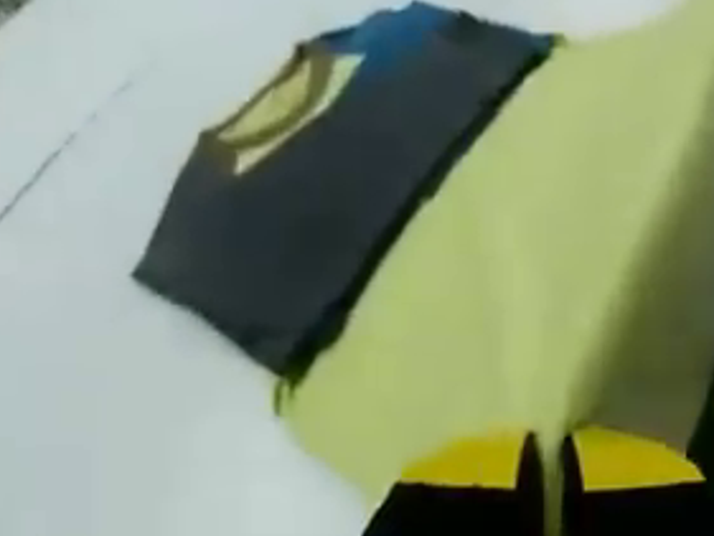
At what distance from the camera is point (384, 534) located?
79 millimetres

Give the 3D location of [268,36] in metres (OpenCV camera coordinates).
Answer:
(-0.098, -0.214, 0.488)

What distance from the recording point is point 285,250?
336 millimetres

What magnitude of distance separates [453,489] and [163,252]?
0.321 metres

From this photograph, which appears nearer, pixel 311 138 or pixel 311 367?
pixel 311 367

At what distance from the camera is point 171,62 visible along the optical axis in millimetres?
511

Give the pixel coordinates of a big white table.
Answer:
(16, 367)

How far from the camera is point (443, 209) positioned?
1.003 ft

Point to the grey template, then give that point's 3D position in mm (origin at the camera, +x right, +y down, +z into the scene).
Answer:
(336, 201), at (-14, -41, 346)

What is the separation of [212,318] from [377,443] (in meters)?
0.133

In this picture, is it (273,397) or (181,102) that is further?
(181,102)

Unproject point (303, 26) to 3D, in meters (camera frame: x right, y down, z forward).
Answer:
(-0.063, -0.223, 0.482)

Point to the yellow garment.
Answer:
(578,214)

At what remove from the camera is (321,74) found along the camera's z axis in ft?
1.403

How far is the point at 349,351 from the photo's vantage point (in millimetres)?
286

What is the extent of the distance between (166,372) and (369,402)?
13.8 cm

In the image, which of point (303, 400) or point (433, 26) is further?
point (433, 26)

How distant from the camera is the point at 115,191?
16.63 inches

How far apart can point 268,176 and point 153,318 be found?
0.126 m

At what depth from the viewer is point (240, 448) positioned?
11.01 inches
